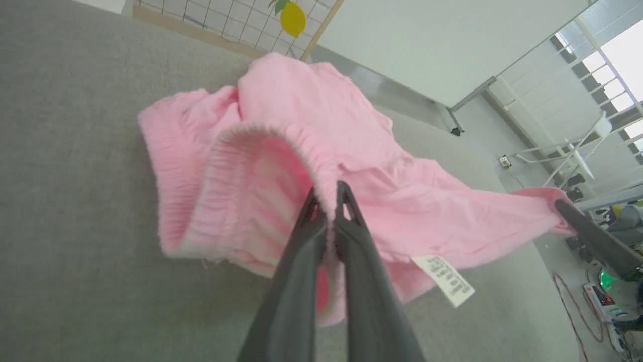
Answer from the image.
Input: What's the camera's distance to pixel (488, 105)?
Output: 261.8 centimetres.
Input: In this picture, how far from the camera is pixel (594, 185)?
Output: 234.2 centimetres.
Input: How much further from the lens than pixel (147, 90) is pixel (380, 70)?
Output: 102.1 centimetres.
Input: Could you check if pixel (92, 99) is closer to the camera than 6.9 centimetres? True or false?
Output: False.
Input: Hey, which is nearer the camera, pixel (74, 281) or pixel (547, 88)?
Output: Pixel (74, 281).
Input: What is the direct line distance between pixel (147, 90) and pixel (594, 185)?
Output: 363.1 centimetres.
